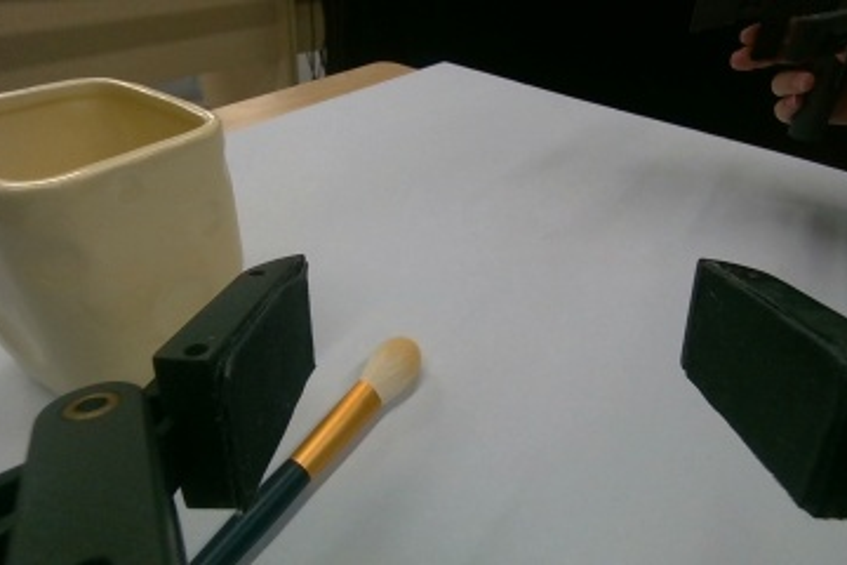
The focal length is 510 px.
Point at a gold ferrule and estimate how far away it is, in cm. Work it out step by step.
Position in the image: (358, 406)
Endpoints: (301, 467), (372, 391)
Span in the image = sqrt((372 - 301)^2 + (467 - 391)^2) = 104 px
Actual span ≈ 4.3 cm
Distance = focal length * actual span / span in the image = 510 * 4.3 / 104 = 21.1 cm
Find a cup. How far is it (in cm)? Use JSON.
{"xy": [95, 248], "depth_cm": 16.3}
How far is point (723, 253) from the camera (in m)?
0.369
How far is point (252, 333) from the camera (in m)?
0.075
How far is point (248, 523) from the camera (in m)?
0.179
